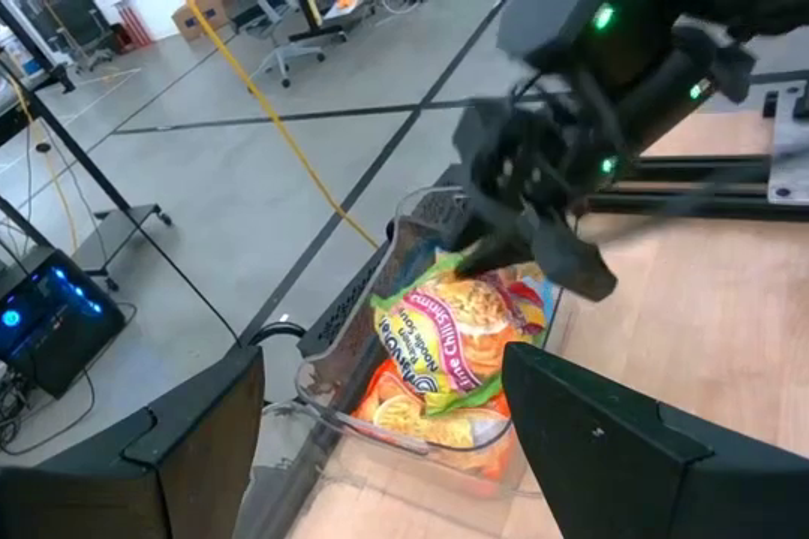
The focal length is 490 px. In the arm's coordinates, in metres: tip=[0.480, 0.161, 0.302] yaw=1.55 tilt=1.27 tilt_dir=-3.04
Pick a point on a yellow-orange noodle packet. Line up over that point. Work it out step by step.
Yellow-orange noodle packet: at (459, 352)
Going straight down, the gripper lands: below the picture
Error right in the picture ≈ 0.010 m
Error up in the picture ≈ 0.169 m
Picture right, in the arm's axes = (cos(yaw), sin(yaw)) = (cos(1.55), sin(1.55)) = (0.021, 1.000)
Picture up, in the arm's axes = (-sin(yaw), cos(yaw)) = (-1.000, 0.021)
Move = error right × picture right + error up × picture up = 0.010 × (0.021, 1.000) + 0.169 × (-1.000, 0.021) = (-0.169, 0.014) m
Target = tip + move = (0.480, 0.161) + (-0.169, 0.014) = (0.311, 0.175) m
Distance to move = √((-0.169)² + 0.014²) = 0.170 m
Lined up already (within 0.02 m)? 0.170 ≥ 0.02, so no
